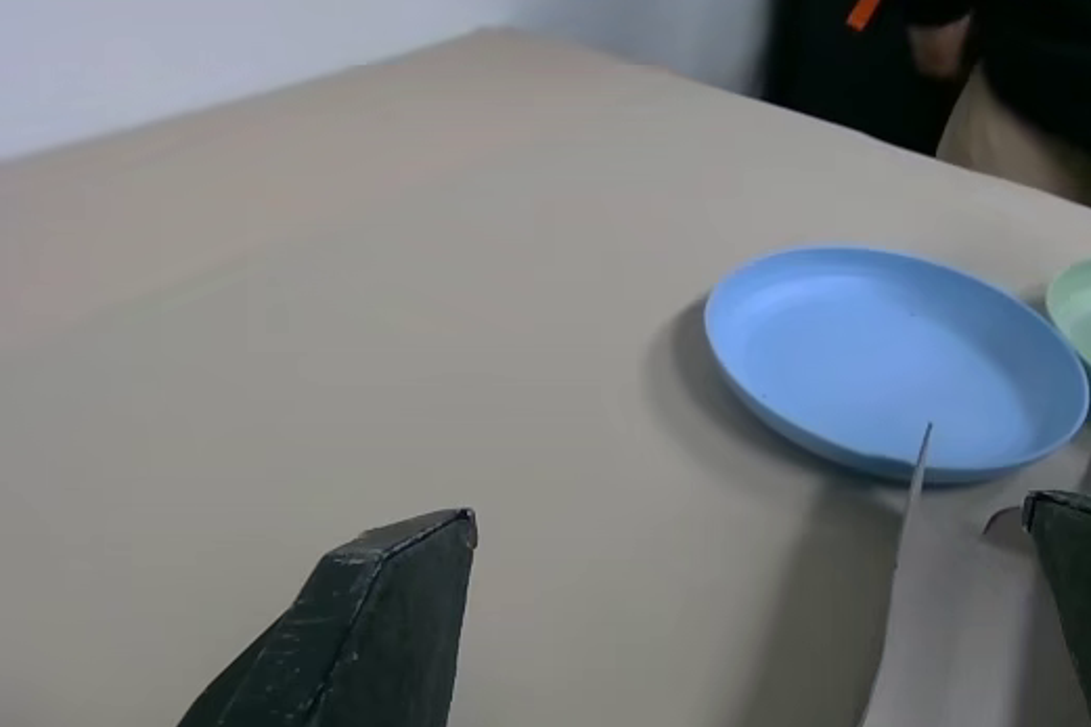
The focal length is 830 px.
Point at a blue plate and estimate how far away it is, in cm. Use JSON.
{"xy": [857, 348], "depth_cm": 42.6}
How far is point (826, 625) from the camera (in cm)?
29.6
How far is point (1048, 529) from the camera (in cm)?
10.1
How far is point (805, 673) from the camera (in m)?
0.28
